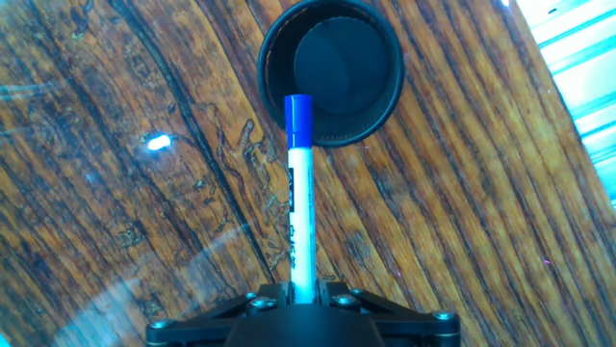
Ranking the point at (50,194) and the pen at (300,201) by depth, the farther comes out as the point at (50,194).
Along the camera's viewing axis, the point at (404,143) is 14.4 inches out.
The camera sees the point at (252,178) at a depth of 15.5 inches.
The depth of the point at (102,42) is 14.9 inches.
The camera is separated from the point at (479,191) by 14.4 inches.
In this image, the depth of the point at (482,322) is roughly 15.6 inches.
